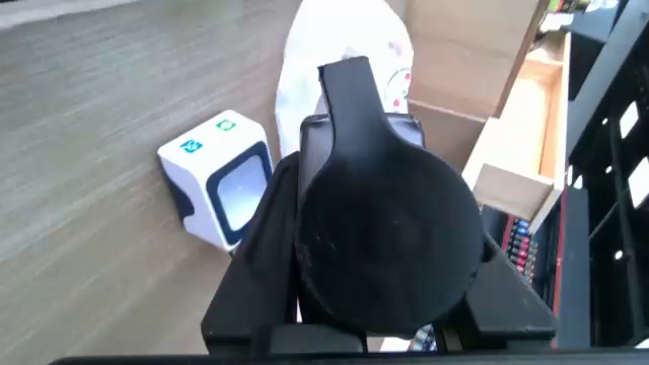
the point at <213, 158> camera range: 29.0 centimetres
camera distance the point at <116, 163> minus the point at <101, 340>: -5.3 centimetres
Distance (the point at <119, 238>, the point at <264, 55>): 24.3 centimetres
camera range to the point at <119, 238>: 30.1 centimetres
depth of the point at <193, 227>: 35.0 centimetres
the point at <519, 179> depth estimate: 80.6 centimetres
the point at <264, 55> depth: 37.6 centimetres
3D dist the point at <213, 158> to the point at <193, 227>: 10.1 centimetres
